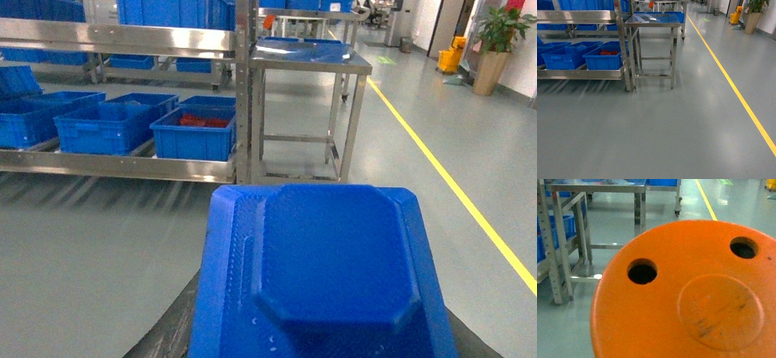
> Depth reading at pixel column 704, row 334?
Estimated at 0.076m.
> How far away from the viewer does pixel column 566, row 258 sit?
Estimated at 1.726m.
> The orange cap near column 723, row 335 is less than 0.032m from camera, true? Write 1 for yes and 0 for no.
0
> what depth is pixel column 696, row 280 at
It's about 0.085m away.
